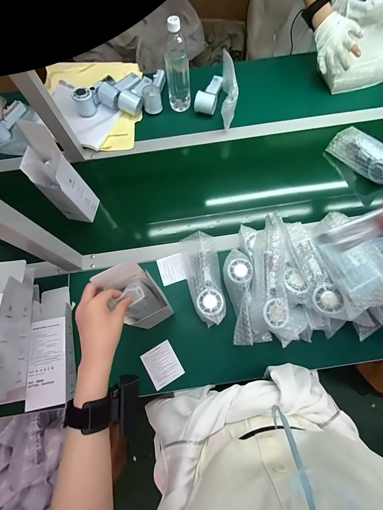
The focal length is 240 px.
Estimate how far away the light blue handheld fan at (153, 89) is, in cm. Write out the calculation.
Edges: (158, 70), (153, 115)
True size ≈ 14.5 cm
Size in pixels = sqrt((158 - 153)^2 + (115 - 70)^2) = 45 px
Depth = focal length * true size / size in pixels = 240 * 14.5 / 45 = 77.3 cm
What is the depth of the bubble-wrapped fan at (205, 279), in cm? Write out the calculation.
Edges: (194, 232), (216, 325)
True size ≈ 21.5 cm
Size in pixels = sqrt((216 - 194)^2 + (325 - 232)^2) = 96 px
Depth = focal length * true size / size in pixels = 240 * 21.5 / 96 = 53.8 cm
